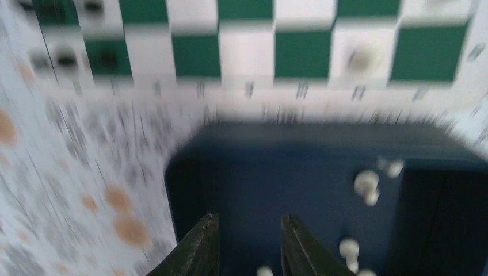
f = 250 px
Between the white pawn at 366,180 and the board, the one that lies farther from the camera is the white pawn.
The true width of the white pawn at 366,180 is 0.016 m.
